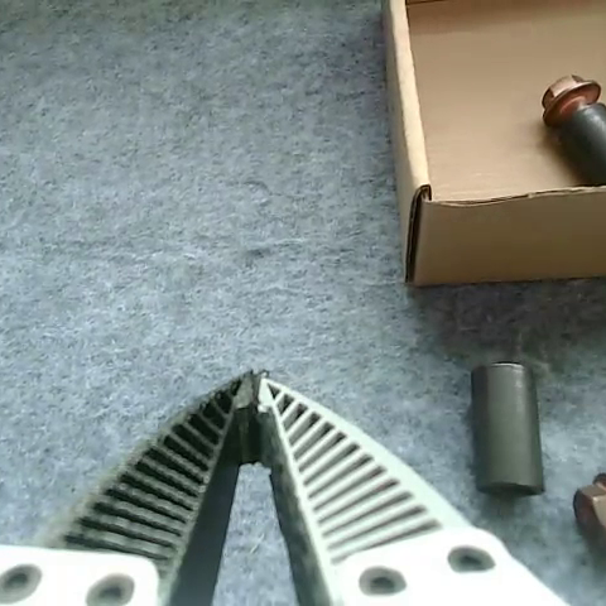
the loose sleeve span across: 2 cm
the loose sleeve longest dimension: 4 cm
the loose sleeve z distance from camera: 16 cm
